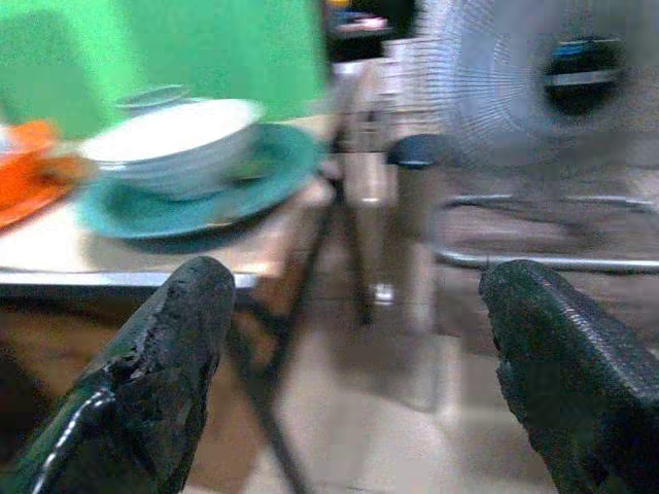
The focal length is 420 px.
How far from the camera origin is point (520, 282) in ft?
0.272

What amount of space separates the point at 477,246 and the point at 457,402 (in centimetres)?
38.3

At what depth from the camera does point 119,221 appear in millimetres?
364

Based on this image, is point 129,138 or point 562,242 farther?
point 562,242

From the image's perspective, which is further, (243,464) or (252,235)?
(243,464)

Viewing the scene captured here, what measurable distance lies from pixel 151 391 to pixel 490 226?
0.746 meters

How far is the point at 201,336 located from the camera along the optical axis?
7.9cm

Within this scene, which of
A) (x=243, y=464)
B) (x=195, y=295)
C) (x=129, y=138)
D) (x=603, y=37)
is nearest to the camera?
(x=195, y=295)

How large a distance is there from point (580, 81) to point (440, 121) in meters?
0.190

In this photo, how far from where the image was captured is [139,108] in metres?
0.440

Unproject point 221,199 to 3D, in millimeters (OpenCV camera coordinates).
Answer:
(-96, -38, 374)

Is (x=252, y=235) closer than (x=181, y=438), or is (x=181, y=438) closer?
(x=181, y=438)

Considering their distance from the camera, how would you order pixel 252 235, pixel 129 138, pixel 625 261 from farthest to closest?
pixel 625 261, pixel 129 138, pixel 252 235

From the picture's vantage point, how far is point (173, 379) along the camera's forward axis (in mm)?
68

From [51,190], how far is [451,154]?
0.564 meters

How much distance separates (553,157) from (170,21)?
55.0 centimetres

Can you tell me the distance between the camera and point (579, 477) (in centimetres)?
6.8

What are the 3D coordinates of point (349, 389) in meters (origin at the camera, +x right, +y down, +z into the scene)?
(0.045, 0.335, 0.950)

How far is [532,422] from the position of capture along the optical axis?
8.0 centimetres

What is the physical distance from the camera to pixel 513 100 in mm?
553

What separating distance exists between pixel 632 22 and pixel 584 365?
0.587 metres

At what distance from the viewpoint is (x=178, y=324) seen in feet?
0.235

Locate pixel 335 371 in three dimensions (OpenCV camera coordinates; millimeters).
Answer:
(13, 307, 997)
